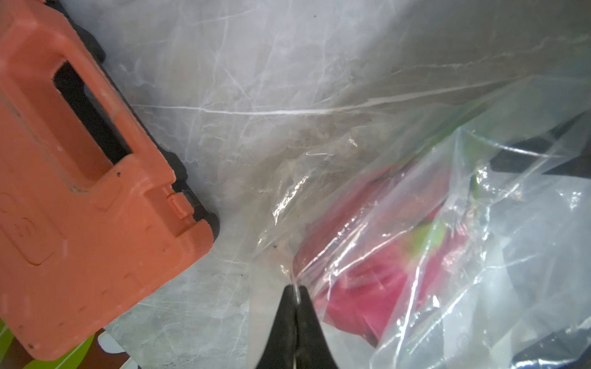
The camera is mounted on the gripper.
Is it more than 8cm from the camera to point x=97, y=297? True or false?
True
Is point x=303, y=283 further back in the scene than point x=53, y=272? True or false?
False
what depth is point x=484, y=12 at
16.0cm
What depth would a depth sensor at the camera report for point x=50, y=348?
17.4cm
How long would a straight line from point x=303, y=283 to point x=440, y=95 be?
17.7cm
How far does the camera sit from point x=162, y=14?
17.9cm
